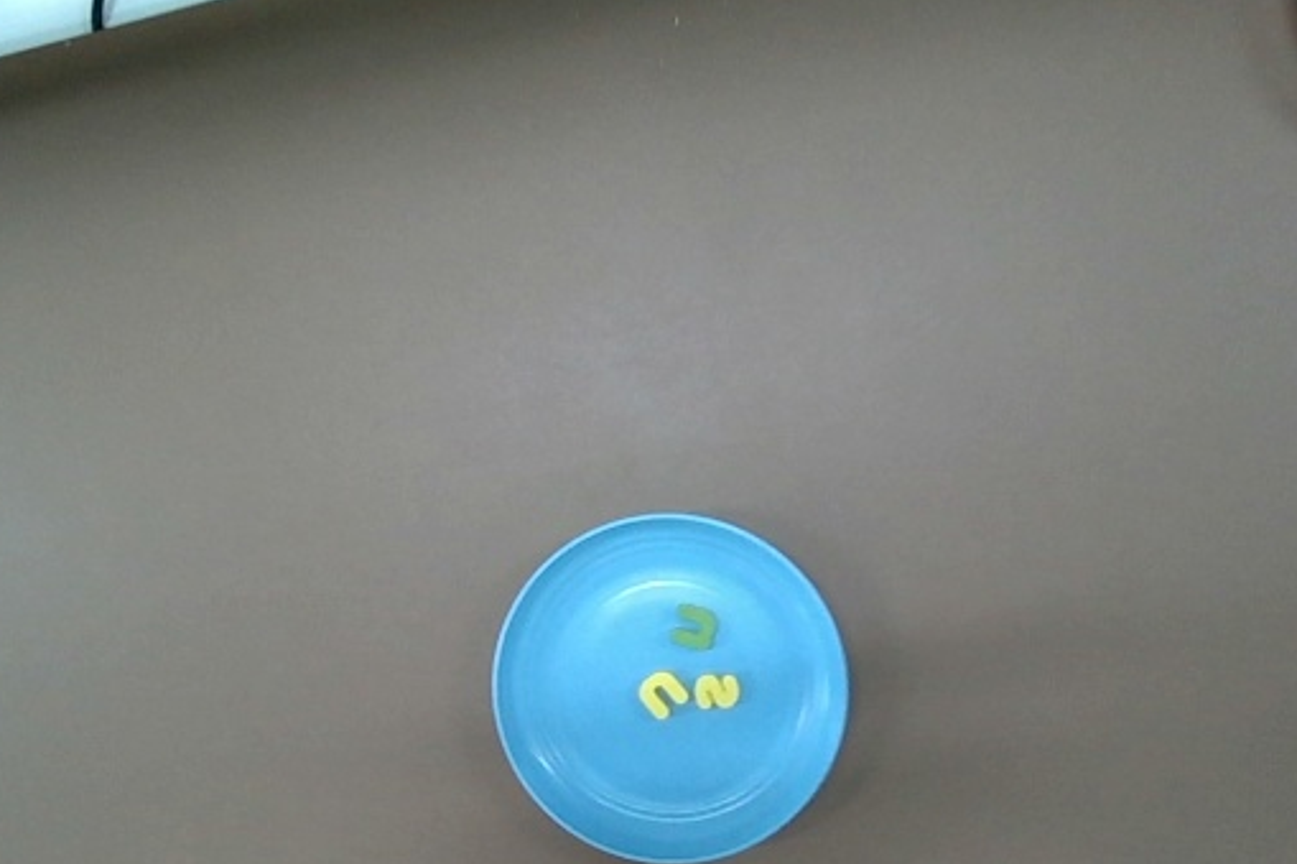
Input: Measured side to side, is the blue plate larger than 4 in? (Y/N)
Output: Y
